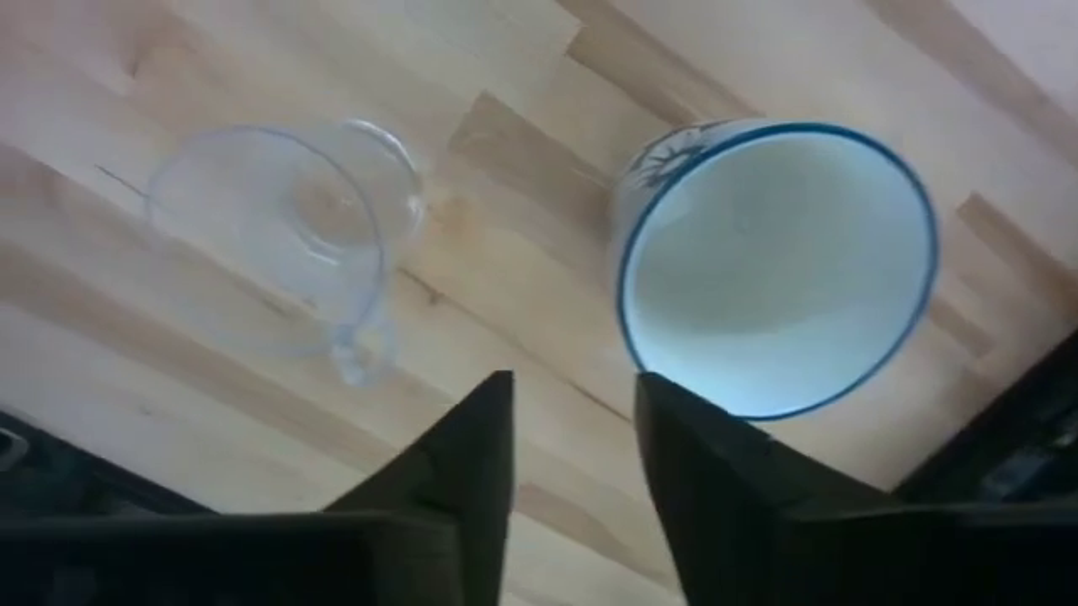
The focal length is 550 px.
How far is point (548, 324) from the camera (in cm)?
26.1
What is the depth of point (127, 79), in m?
0.23
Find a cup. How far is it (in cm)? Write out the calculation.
Position in the image: (287, 202)
Edges: (145, 209), (394, 260)
Size in pixels = √((394 - 145)² + (260 - 209)²) = 254 px
Physical size ≈ 11.5 cm
Distance = focal length × physical size / size in pixels = 550 × 11.5 / 254 = 24.9 cm
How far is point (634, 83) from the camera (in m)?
0.22
